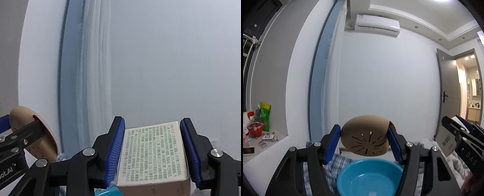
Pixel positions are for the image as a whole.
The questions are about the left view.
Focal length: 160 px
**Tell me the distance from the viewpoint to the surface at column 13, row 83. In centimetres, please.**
Somewhere near 65.0 cm.

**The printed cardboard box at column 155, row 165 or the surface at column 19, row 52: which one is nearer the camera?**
The printed cardboard box at column 155, row 165 sits closer.

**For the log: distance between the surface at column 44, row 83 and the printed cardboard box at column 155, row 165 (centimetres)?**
Around 86.9 cm.

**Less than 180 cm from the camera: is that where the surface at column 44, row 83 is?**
yes

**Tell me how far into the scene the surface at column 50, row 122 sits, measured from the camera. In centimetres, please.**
I'd estimate 87.9 cm.

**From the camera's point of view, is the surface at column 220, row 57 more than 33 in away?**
yes

